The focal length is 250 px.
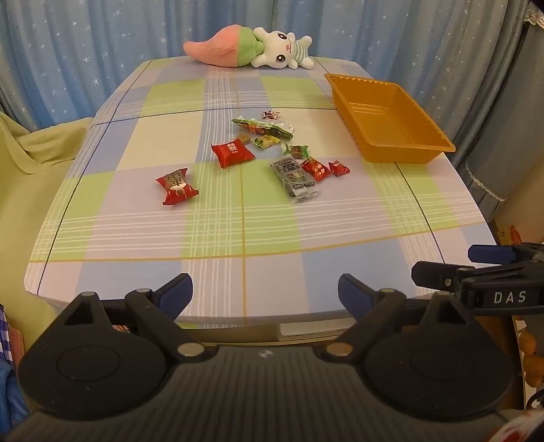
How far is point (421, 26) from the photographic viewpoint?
666mm

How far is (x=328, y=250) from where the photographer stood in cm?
31.7

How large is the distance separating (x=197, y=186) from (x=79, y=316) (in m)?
0.313

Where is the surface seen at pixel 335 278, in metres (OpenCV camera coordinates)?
(0.084, 0.076, 0.294)

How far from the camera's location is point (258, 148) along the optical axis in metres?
0.432

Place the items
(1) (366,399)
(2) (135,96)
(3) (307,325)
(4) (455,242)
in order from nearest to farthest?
(1) (366,399)
(3) (307,325)
(4) (455,242)
(2) (135,96)

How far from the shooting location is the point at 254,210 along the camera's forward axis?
0.350 metres

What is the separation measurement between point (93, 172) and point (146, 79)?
1.333 ft

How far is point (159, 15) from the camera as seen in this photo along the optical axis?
0.630m

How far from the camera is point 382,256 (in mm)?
315

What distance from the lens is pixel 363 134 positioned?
0.374 meters

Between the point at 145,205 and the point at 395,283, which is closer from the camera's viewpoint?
the point at 395,283

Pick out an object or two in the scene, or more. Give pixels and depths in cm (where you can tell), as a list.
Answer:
- green packet (264, 128): 43.5 cm
- red wrapped sweet (177, 185): 33.2 cm
- red packet (233, 154): 38.5 cm
- clear grey packet (295, 179)

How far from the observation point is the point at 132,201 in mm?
347

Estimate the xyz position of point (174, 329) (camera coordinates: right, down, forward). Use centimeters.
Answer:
(-2.8, 3.5, 6.9)

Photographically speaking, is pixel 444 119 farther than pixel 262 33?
Yes

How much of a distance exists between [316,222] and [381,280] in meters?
0.119

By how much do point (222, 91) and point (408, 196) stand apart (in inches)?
18.49
